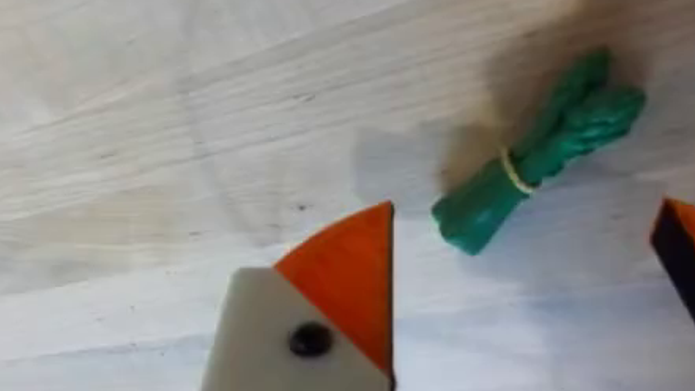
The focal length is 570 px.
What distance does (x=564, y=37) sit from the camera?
0.729ft

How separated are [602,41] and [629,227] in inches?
3.12

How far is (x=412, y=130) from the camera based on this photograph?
0.840 ft

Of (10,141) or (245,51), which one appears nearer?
(245,51)

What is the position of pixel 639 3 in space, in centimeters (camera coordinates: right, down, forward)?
(11.0, -7.2, 21.0)

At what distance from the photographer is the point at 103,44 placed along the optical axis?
0.295 metres

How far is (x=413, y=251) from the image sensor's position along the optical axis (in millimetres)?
276

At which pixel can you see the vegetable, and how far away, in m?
(536, 152), 0.222 m

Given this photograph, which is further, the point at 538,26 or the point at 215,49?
the point at 215,49

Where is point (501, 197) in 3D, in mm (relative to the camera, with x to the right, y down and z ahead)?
(64, 1, 233)

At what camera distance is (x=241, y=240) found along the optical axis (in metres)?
0.307

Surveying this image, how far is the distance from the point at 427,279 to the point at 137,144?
0.544ft

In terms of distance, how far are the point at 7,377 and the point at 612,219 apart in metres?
0.406

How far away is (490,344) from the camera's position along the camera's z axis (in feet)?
0.917

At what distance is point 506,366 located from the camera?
0.281 metres

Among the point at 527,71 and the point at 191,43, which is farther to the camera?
the point at 191,43

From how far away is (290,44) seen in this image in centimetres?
26.2

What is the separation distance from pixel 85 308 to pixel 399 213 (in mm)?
215
